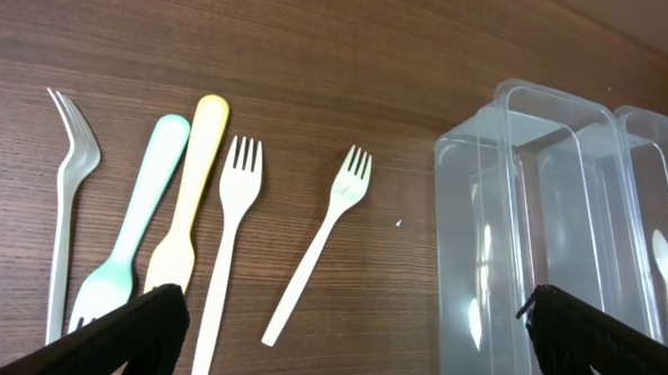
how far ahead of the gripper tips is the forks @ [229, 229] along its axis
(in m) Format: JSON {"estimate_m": 0.136}
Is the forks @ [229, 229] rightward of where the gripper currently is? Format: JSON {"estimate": false}
